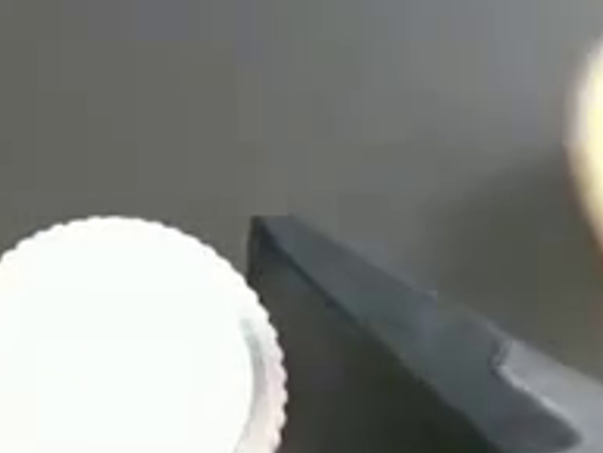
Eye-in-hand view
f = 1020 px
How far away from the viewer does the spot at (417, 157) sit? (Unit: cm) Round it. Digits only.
20
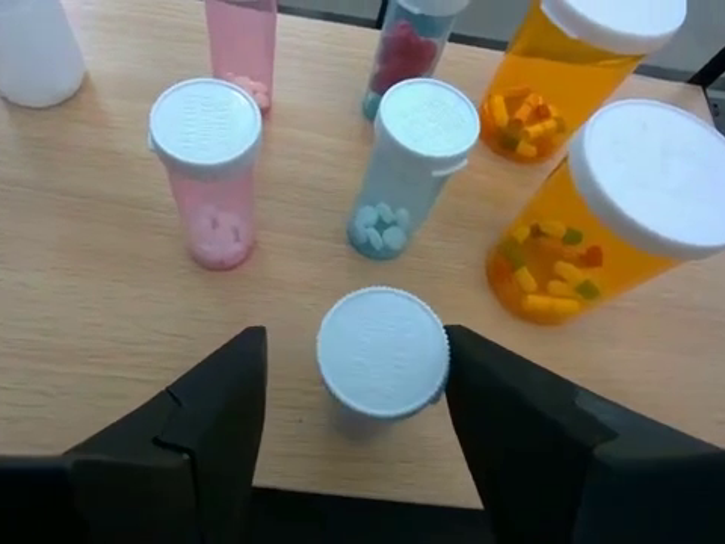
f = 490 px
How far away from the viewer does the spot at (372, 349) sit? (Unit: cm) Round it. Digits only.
10
